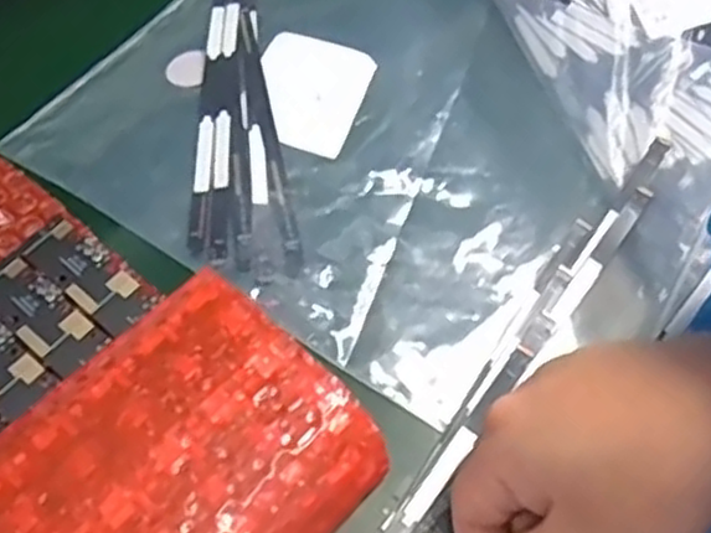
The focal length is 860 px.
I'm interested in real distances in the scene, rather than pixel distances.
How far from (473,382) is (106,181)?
165mm

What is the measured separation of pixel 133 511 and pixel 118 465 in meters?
0.016

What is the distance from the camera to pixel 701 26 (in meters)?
0.374

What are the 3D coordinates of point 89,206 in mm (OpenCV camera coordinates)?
(-105, -24, 338)

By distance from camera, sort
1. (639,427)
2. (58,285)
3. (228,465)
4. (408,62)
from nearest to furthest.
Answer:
(639,427)
(228,465)
(58,285)
(408,62)

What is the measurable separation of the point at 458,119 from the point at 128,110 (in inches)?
5.64

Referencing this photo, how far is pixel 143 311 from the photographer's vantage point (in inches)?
12.54

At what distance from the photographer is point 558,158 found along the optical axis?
36.9 cm

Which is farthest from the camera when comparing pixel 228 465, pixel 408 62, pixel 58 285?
pixel 408 62

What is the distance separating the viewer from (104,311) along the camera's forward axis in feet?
1.040

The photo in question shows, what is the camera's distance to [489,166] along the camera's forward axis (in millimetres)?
368

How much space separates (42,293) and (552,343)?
0.189 metres

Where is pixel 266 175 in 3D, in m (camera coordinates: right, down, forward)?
(-0.037, -0.038, 0.353)

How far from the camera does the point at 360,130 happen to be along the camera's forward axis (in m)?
0.370

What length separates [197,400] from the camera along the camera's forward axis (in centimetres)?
27.8

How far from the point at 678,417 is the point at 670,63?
198 mm

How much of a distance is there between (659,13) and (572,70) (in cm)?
4.5

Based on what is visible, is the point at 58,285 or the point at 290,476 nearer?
the point at 290,476

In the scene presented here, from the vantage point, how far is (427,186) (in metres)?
0.359

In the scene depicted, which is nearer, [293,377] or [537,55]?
[293,377]

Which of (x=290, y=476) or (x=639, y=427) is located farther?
(x=290, y=476)

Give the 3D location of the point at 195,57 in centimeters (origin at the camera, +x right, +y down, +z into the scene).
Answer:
(-7.2, -9.4, 38.4)

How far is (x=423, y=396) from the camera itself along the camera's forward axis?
316 millimetres
